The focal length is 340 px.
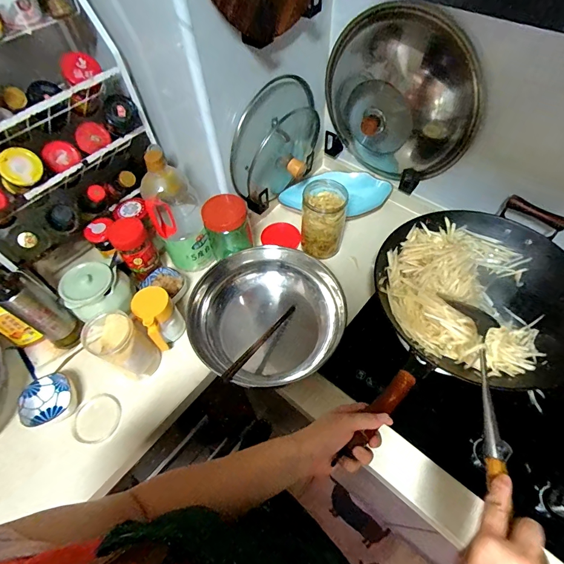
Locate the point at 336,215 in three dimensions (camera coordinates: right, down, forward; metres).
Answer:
(0.114, -0.141, 0.720)

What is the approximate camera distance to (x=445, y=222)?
2.260ft

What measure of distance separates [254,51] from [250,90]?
62 millimetres

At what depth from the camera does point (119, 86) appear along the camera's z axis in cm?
67.9

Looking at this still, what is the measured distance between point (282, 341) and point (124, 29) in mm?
685

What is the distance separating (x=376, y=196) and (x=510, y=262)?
348 mm

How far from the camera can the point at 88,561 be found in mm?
236

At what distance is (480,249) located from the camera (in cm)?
69.2

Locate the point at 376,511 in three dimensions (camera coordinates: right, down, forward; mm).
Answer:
(330, 803, 1197)

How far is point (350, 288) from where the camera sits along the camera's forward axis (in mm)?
908

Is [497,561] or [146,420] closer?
[497,561]

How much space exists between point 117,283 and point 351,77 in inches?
26.49

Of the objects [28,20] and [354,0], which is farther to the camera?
[354,0]

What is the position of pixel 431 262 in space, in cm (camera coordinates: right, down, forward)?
(27.2, -3.5, 62.0)

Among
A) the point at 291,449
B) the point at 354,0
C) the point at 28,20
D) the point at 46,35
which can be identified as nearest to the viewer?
the point at 291,449

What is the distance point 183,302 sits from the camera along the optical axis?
2.572ft

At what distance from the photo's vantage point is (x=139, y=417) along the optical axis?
645 mm

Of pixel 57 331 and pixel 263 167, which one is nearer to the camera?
pixel 57 331

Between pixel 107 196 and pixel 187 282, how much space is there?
0.828ft

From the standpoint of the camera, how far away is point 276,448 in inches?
16.67

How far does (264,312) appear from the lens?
0.76 metres

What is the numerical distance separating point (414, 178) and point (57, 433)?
92.5 centimetres

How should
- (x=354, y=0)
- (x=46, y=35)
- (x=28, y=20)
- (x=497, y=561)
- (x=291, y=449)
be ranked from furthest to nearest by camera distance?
1. (x=354, y=0)
2. (x=46, y=35)
3. (x=28, y=20)
4. (x=291, y=449)
5. (x=497, y=561)
